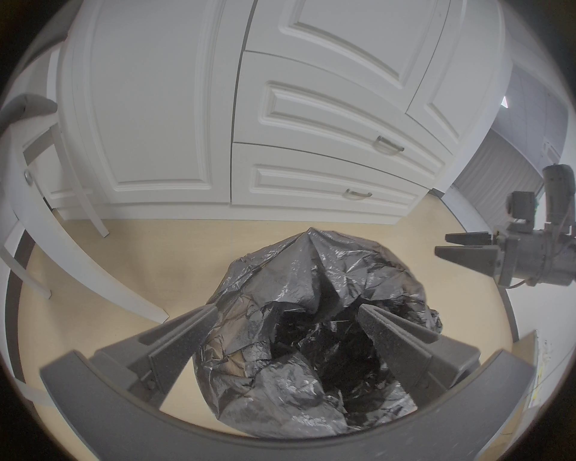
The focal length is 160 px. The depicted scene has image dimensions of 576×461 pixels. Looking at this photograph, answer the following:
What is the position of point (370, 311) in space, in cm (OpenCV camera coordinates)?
(5.0, 4.9, 8.2)

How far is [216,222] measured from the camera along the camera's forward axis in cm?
47.7

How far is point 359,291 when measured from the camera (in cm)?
16.6

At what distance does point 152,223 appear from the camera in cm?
40.8

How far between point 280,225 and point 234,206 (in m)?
0.169

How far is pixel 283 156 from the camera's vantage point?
0.349 metres

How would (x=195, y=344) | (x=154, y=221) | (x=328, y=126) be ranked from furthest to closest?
(x=154, y=221)
(x=328, y=126)
(x=195, y=344)

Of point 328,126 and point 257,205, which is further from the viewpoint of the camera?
point 257,205

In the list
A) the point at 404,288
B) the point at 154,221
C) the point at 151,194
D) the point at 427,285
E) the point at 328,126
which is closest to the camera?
the point at 404,288

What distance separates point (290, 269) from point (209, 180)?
0.333m

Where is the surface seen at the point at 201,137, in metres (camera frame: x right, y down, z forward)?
(-0.181, -0.197, 0.270)

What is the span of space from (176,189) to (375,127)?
20.97 inches

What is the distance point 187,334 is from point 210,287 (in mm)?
336

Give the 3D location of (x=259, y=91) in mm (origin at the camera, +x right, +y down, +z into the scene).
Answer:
(-53, -258, 225)

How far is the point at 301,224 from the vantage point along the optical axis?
0.565 metres

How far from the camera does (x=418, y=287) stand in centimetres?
15.4

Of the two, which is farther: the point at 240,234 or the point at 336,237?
the point at 240,234

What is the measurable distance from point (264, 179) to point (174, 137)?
0.770 ft

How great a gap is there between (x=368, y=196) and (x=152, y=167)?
637mm

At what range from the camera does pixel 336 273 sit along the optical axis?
170 mm

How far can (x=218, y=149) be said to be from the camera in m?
0.302

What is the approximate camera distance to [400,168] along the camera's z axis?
0.425 metres
